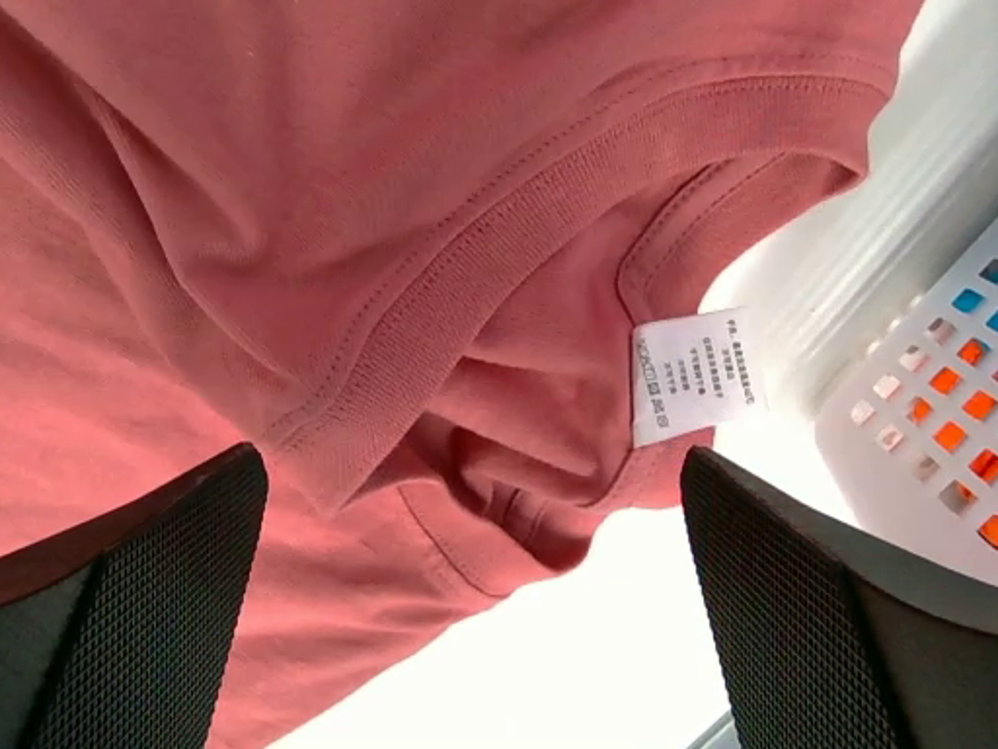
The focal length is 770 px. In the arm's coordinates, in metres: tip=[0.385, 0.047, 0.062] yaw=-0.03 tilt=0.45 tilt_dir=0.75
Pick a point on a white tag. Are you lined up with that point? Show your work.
White tag: at (694, 365)
Spot straight below the gripper: (438, 399)
Gap right in the image: about 0.055 m
Gap up in the image: about 0.005 m
Image right, in the arm's axes = (cos(yaw), sin(yaw)) = (cos(-0.03), sin(-0.03)) = (1.000, -0.030)
Image up, in the arm's axes = (-sin(yaw), cos(yaw)) = (0.030, 1.000)
Move = gap right * image right + gap up * image up = 0.055 * (1.000, -0.030) + 0.005 * (0.030, 1.000) = (0.055, 0.003) m
New position = tip + move = (0.385, 0.047) + (0.055, 0.003) = (0.440, 0.050) m
Distance to move = sqrt(0.055^2 + 0.003^2) = 0.055 m
Lined up (within 0.02 m)? 0.055 >= 0.02, so no
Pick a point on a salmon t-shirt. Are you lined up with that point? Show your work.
Salmon t-shirt: at (334, 182)
Spot straight below the gripper: (438, 399)
Gap right in the image: about -0.016 m
Gap up in the image: about 0.045 m
Image right, in the arm's axes = (cos(yaw), sin(yaw)) = (cos(-0.03), sin(-0.03)) = (1.000, -0.030)
Image up, in the arm's axes = (-sin(yaw), cos(yaw)) = (0.030, 1.000)
Move = gap right * image right + gap up * image up = -0.016 * (1.000, -0.030) + 0.045 * (0.030, 1.000) = (-0.015, 0.045) m
New position = tip + move = (0.385, 0.047) + (-0.015, 0.045) = (0.370, 0.092) m
Distance to move = sqrt((-0.015)^2 + 0.045^2) = 0.047 m
Lined up (within 0.02 m)? 0.047 >= 0.02, so no
